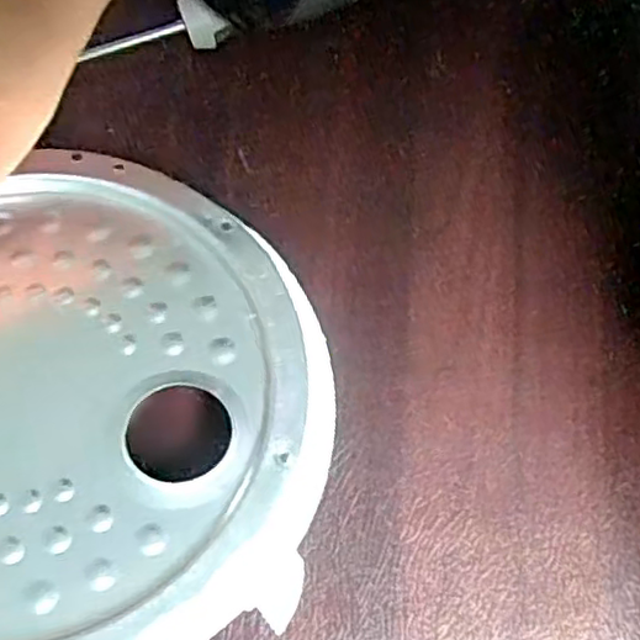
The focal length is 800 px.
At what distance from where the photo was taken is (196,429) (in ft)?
0.85

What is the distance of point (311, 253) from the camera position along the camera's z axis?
321 millimetres

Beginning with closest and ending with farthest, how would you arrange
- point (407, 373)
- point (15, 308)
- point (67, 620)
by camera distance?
1. point (67, 620)
2. point (15, 308)
3. point (407, 373)

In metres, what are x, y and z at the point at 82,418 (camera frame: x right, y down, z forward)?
(-0.077, 0.033, 0.261)

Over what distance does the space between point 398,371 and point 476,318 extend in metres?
0.04

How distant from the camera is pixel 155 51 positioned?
0.35 meters

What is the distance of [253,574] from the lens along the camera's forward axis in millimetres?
254

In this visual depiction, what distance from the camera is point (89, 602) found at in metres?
0.23

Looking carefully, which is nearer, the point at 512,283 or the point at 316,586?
the point at 316,586

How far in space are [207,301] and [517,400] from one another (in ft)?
0.40

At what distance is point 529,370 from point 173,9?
0.21 meters

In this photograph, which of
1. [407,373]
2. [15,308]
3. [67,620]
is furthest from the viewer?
[407,373]

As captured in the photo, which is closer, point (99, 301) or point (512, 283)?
point (99, 301)

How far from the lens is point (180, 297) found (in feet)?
0.93

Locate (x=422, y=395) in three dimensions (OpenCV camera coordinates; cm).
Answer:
(4.0, 3.0, 30.4)

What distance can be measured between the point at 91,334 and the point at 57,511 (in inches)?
2.44

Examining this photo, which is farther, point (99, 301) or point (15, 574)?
point (99, 301)

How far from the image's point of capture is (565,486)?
289 mm

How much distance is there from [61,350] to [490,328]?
0.16 metres

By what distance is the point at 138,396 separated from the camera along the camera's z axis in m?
0.26

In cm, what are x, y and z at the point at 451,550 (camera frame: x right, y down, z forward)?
(4.8, 8.4, 28.4)

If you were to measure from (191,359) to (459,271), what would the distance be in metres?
0.12

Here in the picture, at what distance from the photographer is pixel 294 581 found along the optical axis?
10.02 inches
